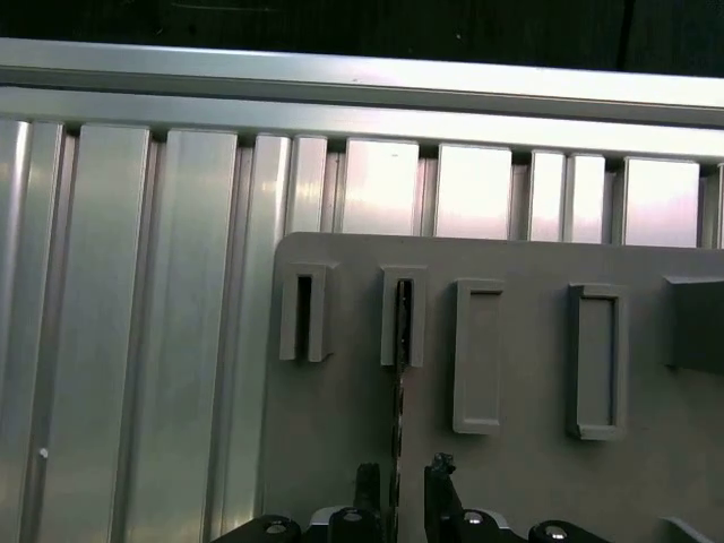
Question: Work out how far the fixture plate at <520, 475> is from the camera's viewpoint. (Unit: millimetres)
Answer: About 181 mm

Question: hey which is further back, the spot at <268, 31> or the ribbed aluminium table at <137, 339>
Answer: The spot at <268, 31>

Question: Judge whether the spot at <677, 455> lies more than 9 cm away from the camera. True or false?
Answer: True

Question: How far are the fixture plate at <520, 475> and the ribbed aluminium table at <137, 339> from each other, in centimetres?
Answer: About 16.9 cm

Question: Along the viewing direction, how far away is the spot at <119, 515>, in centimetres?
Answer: About 18.8 cm

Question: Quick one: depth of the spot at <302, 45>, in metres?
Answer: About 1.002 m

